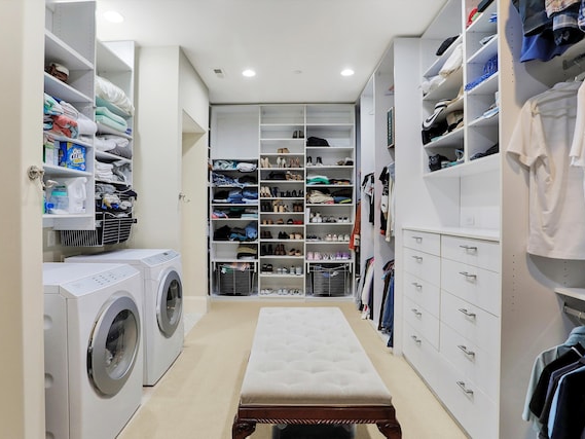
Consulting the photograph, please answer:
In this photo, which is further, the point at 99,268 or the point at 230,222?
the point at 230,222

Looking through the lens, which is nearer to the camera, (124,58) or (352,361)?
(352,361)

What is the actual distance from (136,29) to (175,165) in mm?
1121

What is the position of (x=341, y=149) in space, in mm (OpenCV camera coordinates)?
(679, -970, 4527)

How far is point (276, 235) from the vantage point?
4.67 metres

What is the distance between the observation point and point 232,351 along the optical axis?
2768 millimetres

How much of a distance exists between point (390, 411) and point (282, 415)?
43cm

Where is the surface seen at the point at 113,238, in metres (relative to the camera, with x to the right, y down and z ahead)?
(-1.33, 0.14, 2.36)

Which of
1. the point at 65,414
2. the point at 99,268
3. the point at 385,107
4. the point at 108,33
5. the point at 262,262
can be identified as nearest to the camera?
the point at 65,414

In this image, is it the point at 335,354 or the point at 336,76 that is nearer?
the point at 335,354

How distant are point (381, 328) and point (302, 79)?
2767 mm

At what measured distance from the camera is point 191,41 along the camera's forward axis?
111 inches

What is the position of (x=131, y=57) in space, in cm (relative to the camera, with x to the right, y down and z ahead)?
(-140, -141, 277)

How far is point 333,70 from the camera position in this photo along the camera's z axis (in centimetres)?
342

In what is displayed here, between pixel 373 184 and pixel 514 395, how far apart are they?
226 centimetres

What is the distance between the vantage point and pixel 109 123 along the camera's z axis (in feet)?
7.62

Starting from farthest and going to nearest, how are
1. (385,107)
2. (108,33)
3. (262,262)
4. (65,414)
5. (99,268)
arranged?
(262,262), (385,107), (108,33), (99,268), (65,414)

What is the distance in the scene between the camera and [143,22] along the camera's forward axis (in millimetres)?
2515

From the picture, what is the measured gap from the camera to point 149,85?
288 cm

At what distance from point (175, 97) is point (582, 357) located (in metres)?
3.14

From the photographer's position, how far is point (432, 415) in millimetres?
1894

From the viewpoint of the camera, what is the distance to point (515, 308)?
1.47 metres

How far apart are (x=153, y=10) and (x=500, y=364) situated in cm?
307
